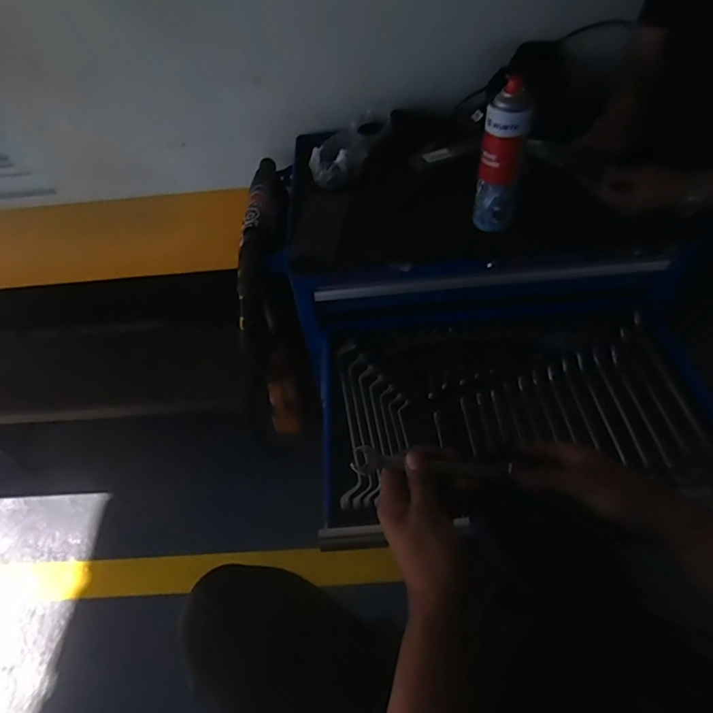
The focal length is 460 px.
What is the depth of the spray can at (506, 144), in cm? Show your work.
Edge pixels: (516, 75), (489, 232)
Actual size ≈ 25.6 cm
Size in the image = √((516 - 489)² + (232 - 75)²) = 159 px
Depth = focal length · actual size / size in the image = 460 · 25.6 / 159 = 74.1 cm
